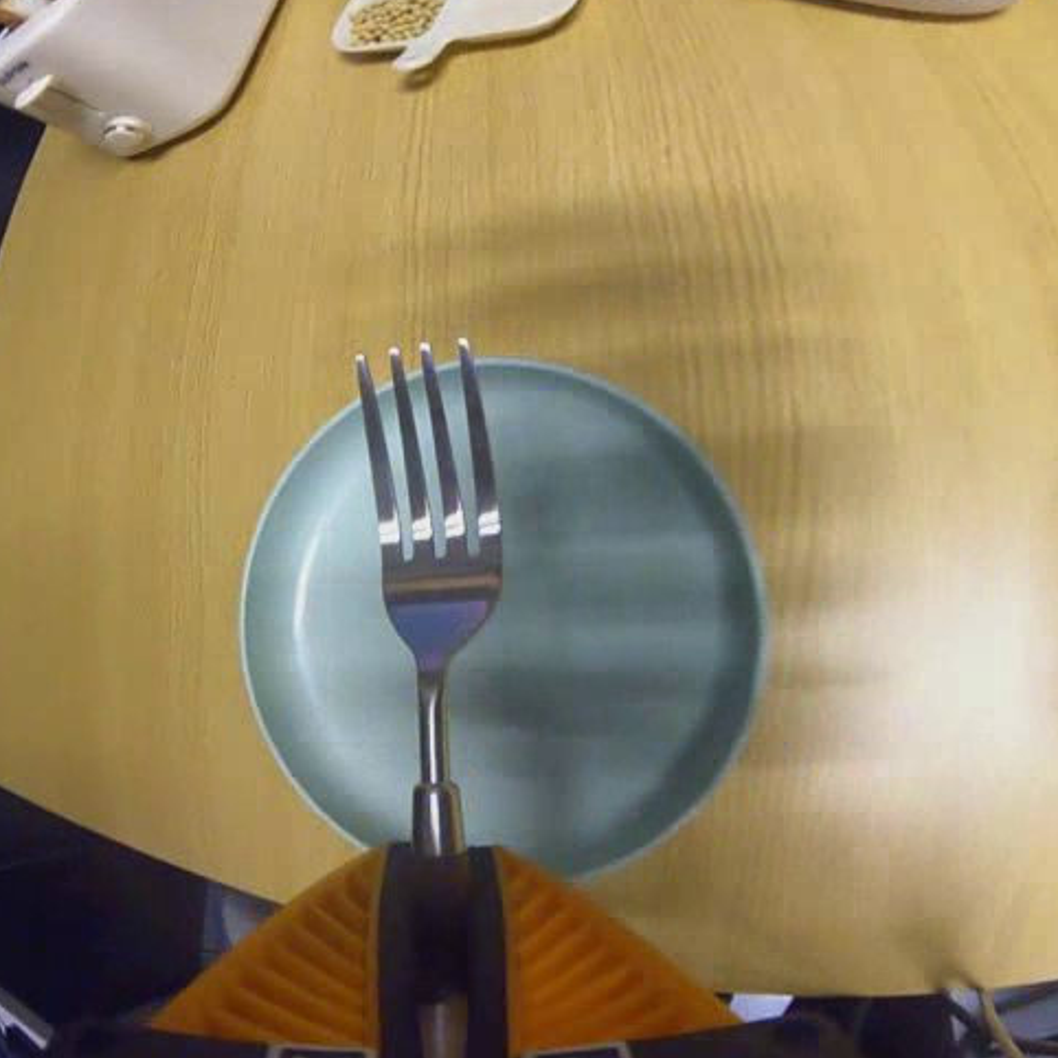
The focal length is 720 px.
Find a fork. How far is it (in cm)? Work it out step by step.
Pixel: (418, 534)
Edges: (388, 605), (499, 591)
Size in the image = sqrt((499 - 388)^2 + (605 - 591)^2) = 112 px
Actual size: about 2.4 cm
Distance = focal length * actual size / size in the image = 720 * 2.4 / 112 = 15.4 cm
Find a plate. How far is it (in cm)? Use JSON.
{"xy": [613, 661], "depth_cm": 25.0}
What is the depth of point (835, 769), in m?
0.22
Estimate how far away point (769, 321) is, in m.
0.23
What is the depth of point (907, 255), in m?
0.21
